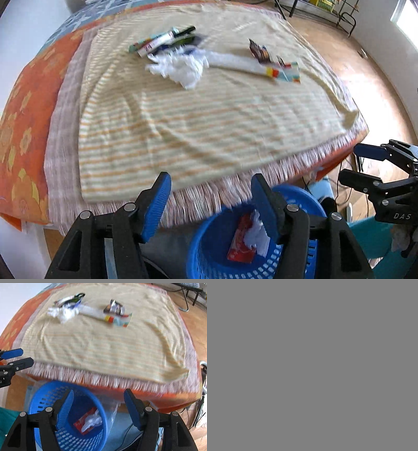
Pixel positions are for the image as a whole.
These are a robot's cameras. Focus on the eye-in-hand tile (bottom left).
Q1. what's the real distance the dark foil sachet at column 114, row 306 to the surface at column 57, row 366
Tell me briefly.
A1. Estimated: 20.2 cm.

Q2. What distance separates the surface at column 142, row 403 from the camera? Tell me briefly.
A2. Roughly 8.1 cm.

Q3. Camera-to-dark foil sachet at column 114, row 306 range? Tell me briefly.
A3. Roughly 21.0 cm from the viewpoint.

